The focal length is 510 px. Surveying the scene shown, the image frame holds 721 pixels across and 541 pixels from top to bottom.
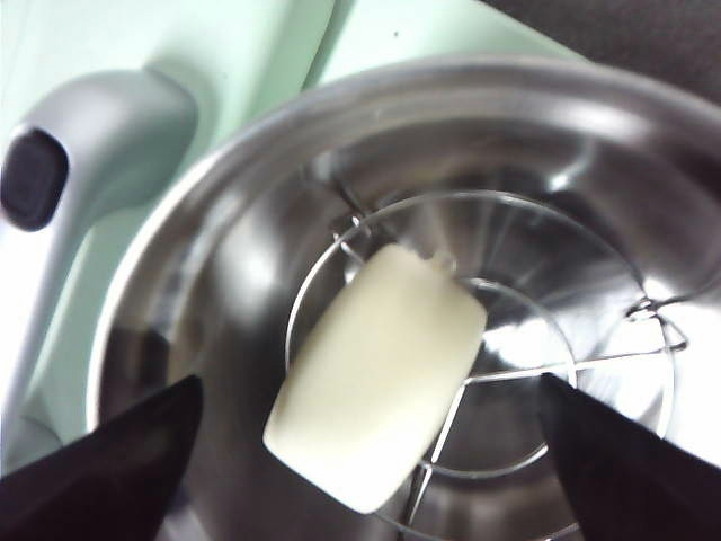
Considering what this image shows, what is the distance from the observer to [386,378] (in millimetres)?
112

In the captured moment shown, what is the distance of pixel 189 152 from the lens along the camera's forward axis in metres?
0.158

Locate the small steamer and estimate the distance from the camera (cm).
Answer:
(473,95), 10.1 cm

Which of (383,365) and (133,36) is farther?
(133,36)

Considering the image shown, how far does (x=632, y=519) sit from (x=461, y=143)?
8.1 centimetres

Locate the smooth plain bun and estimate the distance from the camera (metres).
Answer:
[376, 372], 0.112 metres

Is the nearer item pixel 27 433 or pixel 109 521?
pixel 109 521

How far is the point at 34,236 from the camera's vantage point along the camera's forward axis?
0.118 meters

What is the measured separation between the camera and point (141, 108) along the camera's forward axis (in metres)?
0.136

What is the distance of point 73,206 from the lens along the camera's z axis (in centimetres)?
12.0

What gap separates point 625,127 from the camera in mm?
100

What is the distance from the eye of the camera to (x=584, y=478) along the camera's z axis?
0.100m

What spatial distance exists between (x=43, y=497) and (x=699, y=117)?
0.124 metres

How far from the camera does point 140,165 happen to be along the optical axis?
0.142 meters

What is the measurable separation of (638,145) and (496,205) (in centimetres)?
4.2

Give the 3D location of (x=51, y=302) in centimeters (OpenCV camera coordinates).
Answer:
(-8.2, 0.9, 13.2)

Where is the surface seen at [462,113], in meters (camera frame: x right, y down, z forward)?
(0.019, -0.032, 0.106)

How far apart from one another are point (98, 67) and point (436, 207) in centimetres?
11.3

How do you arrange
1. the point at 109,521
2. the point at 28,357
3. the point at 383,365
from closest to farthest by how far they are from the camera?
the point at 109,521
the point at 383,365
the point at 28,357
